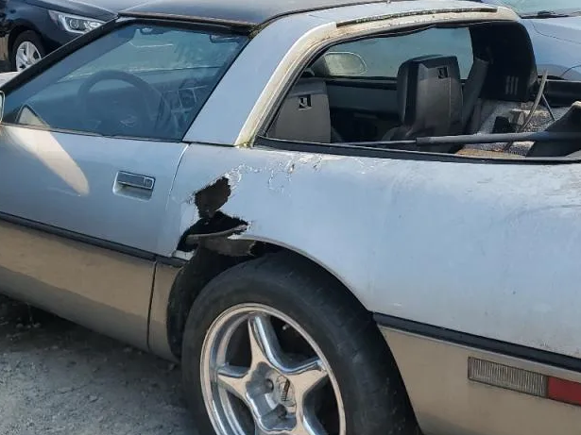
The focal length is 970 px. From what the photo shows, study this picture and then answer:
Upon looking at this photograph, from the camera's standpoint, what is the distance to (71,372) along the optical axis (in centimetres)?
376

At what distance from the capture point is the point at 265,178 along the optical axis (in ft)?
9.03

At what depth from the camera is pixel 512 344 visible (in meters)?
2.20

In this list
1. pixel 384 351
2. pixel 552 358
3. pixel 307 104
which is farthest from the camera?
pixel 307 104

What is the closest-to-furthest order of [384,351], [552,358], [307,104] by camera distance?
[552,358], [384,351], [307,104]

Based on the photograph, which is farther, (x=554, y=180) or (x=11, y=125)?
(x=11, y=125)

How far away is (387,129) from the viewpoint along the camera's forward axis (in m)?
3.67

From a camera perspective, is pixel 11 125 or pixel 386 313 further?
pixel 11 125

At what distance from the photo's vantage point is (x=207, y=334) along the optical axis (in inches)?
113

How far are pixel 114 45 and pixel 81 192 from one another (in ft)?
2.02

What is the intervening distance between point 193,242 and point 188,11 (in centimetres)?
93

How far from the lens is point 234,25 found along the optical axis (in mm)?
3146

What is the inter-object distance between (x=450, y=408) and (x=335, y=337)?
345 millimetres

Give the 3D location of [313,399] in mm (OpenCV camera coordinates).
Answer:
(65, 518, 2750)

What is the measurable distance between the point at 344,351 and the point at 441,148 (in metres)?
1.10

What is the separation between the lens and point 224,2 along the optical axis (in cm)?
338

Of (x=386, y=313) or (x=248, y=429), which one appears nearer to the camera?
(x=386, y=313)

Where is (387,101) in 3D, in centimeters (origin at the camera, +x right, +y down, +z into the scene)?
(38, -45, 377)

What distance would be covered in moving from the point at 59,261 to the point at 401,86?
4.40 feet

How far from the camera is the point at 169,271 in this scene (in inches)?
116

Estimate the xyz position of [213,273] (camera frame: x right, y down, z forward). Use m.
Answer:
(-0.24, 0.17, 3.00)

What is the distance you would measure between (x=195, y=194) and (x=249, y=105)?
0.32 metres

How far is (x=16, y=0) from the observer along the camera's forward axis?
32.5 feet
